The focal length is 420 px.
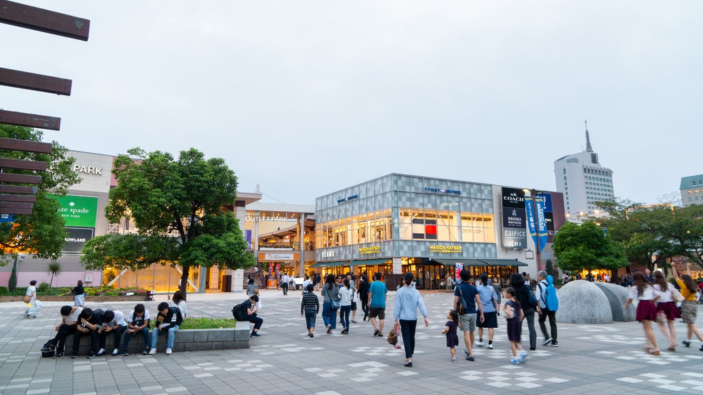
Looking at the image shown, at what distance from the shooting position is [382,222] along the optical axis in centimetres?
4491

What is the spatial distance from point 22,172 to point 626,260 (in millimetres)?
49482

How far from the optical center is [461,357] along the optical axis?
877cm

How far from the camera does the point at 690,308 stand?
9516 millimetres

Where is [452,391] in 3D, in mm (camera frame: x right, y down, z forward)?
(1502, 2897, 6254)

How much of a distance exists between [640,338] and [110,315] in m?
13.1

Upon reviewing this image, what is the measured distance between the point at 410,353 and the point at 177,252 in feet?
63.7

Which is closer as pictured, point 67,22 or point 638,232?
point 67,22

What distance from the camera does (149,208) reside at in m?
22.3

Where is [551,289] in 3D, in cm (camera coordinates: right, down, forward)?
(491, 225, 1027)

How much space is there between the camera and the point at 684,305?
962cm

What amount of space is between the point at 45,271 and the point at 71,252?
2244 mm

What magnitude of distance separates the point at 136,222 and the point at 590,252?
41.7m

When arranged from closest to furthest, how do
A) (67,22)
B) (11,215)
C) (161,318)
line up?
(67,22) < (161,318) < (11,215)

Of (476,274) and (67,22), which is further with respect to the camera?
(476,274)

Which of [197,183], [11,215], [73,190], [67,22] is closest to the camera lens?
[67,22]

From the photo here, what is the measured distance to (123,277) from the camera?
38.0 m

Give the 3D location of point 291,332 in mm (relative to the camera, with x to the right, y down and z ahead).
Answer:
(-1917, 4304, 13359)

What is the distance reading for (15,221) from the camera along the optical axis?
62.0 ft

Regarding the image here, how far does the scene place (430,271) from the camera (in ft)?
148

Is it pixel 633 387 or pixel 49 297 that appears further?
pixel 49 297

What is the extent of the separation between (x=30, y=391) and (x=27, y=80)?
15.1 feet

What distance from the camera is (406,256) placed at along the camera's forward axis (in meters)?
43.2
